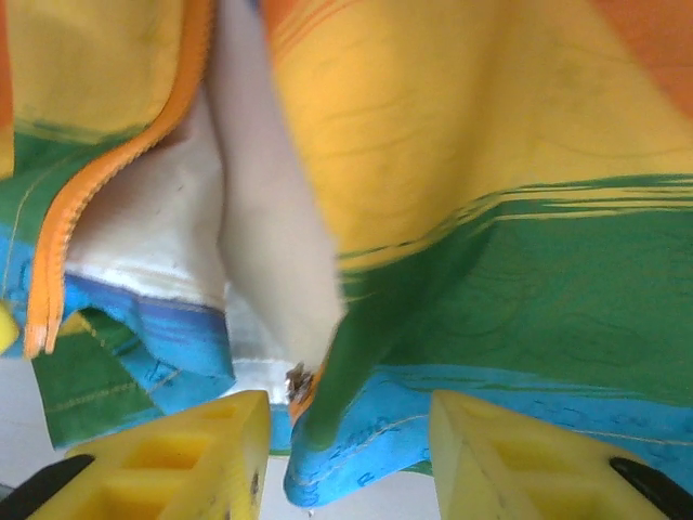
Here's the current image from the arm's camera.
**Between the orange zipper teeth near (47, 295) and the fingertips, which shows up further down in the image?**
The fingertips are further down in the image.

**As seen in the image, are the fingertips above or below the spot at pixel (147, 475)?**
The fingertips appear above the spot at pixel (147, 475) in the image.

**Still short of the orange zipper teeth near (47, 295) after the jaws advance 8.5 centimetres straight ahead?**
No.

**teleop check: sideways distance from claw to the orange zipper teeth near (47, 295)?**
About 9.3 centimetres left, I think.

